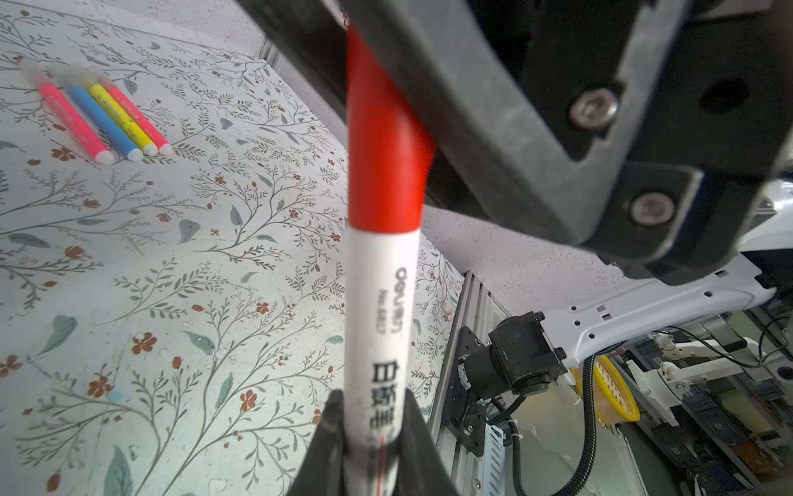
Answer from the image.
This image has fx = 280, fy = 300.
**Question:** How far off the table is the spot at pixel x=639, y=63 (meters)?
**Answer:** 0.302

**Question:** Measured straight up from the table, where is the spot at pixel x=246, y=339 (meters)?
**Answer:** 0.000

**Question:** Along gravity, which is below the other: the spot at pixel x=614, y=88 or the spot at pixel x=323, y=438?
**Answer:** spot at pixel x=323, y=438

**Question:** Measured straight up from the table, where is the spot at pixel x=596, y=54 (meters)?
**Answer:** 0.298

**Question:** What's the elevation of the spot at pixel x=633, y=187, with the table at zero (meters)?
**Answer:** 0.289

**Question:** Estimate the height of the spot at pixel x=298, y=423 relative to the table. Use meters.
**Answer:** 0.000

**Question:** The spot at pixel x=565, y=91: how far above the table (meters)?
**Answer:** 0.291

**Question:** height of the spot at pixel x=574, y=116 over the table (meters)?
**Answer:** 0.289

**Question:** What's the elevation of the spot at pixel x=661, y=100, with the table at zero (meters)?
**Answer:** 0.303

